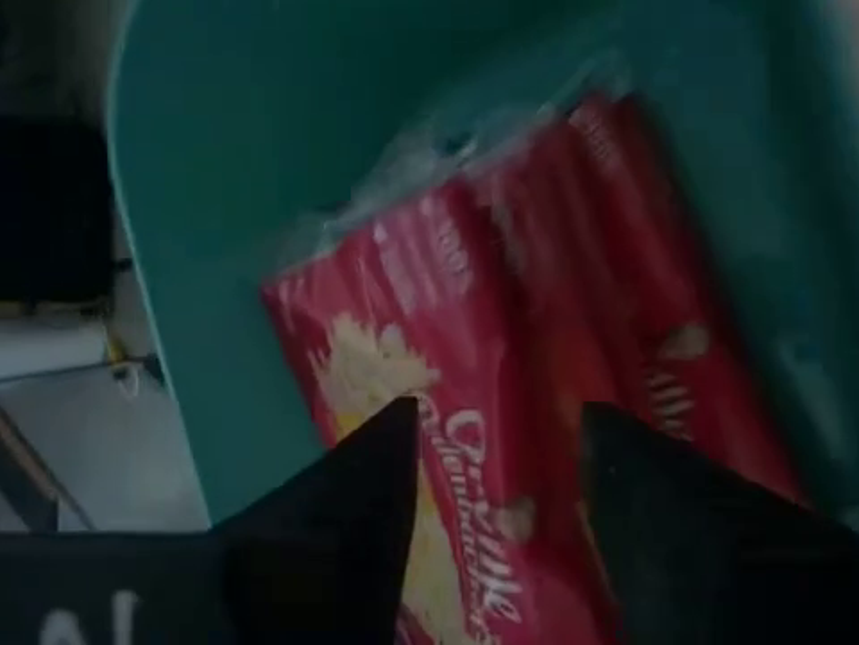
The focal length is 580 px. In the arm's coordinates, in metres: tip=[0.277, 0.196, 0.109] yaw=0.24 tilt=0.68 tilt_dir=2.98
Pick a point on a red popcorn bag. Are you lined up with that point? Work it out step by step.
Red popcorn bag: at (704, 393)
Going straight down, the gripper lands at: (622, 382)
Error right in the picture ≈ 0.015 m
Error up in the picture ≈ -0.006 m
Picture right, in the arm's axes = (cos(yaw), sin(yaw)) = (cos(0.24), sin(0.24)) = (0.971, 0.238)
Picture up, in the arm's axes = (-sin(yaw), cos(yaw)) = (-0.238, 0.971)
Move = error right * picture right + error up * picture up = 0.015 * (0.971, 0.238) + (-0.006) * (-0.238, 0.971) = (0.016, -0.002) m
New position = tip + move = (0.277, 0.196) + (0.016, -0.002) = (0.293, 0.194) m
Distance to move = sqrt(0.016^2 + (-0.002)^2) = 0.016 m
Lined up (within 0.02 m)? 0.016 < 0.02, so yes
